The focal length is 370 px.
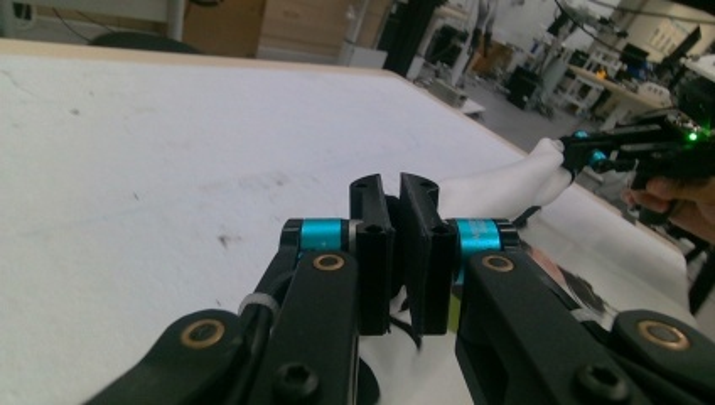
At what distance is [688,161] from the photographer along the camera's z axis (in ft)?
0.992

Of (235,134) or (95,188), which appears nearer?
(95,188)

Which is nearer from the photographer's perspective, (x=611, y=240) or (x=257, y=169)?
(x=257, y=169)

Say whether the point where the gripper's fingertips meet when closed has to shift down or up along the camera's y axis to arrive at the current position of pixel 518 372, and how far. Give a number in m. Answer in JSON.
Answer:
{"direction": "down", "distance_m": 0.018}

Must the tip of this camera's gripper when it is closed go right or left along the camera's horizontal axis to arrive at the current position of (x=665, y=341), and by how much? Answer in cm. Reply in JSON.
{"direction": "right", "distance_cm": 3.6}

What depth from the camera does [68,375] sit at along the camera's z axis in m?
0.131

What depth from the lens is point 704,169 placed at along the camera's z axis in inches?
11.85

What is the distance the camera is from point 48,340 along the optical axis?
0.453 ft

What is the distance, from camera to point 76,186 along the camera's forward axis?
0.658 ft

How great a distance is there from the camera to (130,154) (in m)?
0.238

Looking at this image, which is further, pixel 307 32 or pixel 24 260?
pixel 307 32

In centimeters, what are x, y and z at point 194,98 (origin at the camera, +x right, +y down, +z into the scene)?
(-14.6, -9.3, 33.1)

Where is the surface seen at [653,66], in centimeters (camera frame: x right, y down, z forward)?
(241.9, -109.5, 294.3)

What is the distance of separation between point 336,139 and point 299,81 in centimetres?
13.9

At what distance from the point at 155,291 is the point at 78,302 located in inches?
1.14

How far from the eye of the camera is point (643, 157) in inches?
12.63

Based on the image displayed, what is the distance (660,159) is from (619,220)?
0.233 meters

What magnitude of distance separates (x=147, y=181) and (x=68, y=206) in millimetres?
44

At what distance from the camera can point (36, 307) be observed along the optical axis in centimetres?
14.5

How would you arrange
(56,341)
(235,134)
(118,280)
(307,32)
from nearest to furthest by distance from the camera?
(56,341) < (118,280) < (235,134) < (307,32)

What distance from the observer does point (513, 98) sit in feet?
12.212

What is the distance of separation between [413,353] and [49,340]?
160 millimetres

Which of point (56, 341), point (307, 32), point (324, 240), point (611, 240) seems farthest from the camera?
point (307, 32)

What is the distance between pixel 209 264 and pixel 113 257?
4.4cm

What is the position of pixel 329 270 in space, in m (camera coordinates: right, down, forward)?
(-0.005, 0.013, 0.070)

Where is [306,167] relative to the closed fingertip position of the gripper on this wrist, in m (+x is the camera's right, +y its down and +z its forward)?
(-0.052, -0.035, 0.193)

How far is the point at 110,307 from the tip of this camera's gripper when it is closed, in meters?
0.130
